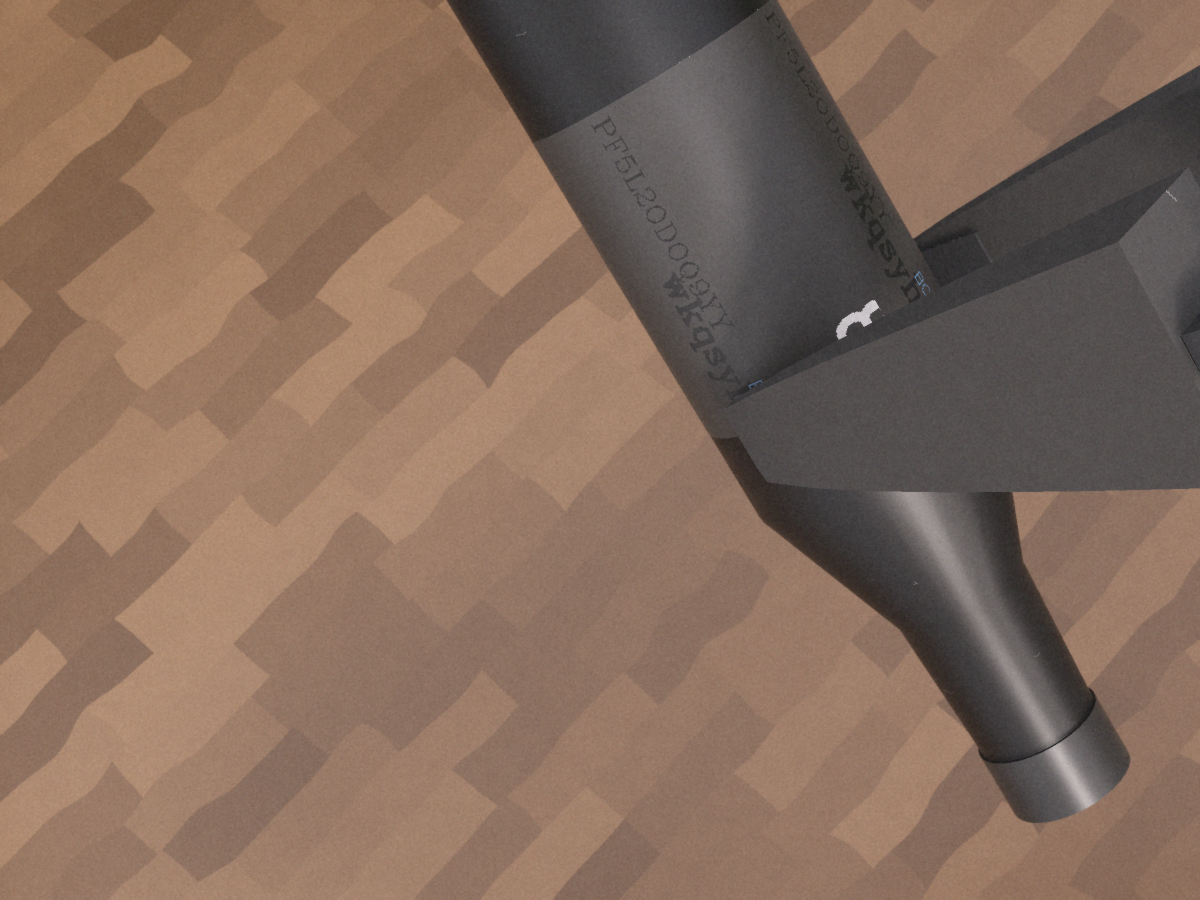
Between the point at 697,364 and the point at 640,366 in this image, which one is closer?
the point at 697,364

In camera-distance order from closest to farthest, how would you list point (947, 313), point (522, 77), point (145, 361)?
point (947, 313) < point (522, 77) < point (145, 361)

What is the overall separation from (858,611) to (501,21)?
4.001 ft

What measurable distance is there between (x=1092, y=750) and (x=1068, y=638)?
1.158m

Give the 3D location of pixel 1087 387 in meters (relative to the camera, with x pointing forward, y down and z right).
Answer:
(0.347, -0.010, 0.082)

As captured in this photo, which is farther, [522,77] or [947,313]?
[522,77]

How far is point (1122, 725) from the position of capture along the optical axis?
1.571 metres

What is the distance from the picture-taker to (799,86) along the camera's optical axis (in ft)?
1.395

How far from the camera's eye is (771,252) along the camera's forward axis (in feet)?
1.382

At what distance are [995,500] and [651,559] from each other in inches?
45.95

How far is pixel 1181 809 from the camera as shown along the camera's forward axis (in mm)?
1550

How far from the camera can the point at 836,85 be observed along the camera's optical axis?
5.763 ft

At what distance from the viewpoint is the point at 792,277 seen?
0.423 m

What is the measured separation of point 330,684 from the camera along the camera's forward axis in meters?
1.576

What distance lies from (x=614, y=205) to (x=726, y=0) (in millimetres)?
47

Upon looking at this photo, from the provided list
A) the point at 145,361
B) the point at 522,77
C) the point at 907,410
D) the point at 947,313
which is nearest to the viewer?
the point at 947,313

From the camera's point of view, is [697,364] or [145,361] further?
[145,361]

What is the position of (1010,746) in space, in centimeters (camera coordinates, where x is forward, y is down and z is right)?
(46.6, 6.7, 9.2)

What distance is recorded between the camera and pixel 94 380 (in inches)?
65.30

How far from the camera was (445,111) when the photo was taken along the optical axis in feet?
5.723

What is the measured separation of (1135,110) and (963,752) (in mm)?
1189

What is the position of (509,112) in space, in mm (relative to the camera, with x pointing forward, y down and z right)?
(1745, -284, -76)

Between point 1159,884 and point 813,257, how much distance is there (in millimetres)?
1222
